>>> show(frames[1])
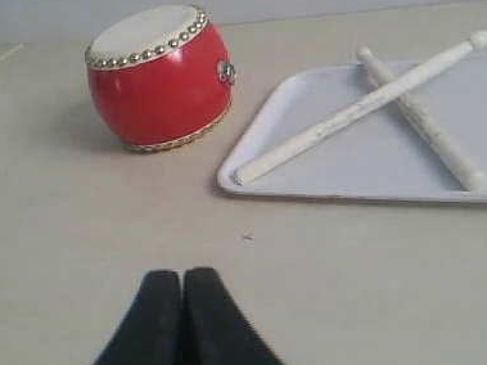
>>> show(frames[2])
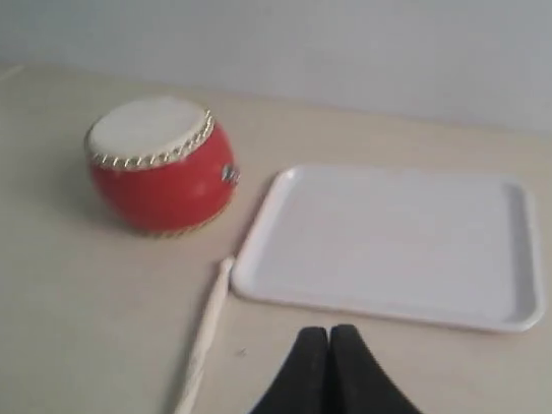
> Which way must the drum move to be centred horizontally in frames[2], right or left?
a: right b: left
a: right
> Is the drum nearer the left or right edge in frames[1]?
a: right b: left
b: left
